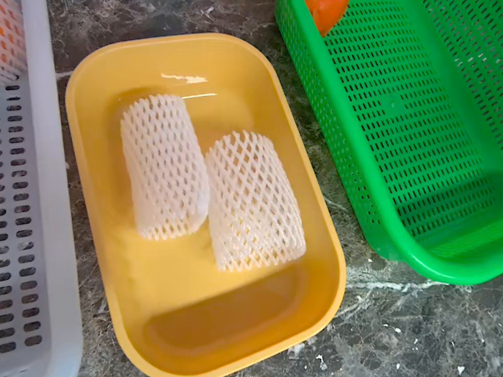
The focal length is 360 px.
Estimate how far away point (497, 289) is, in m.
0.378
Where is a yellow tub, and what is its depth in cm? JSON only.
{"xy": [199, 321], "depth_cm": 29.2}
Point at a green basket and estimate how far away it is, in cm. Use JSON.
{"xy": [471, 143], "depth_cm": 42.7}
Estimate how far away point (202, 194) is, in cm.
27.2
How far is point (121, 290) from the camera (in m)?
0.246
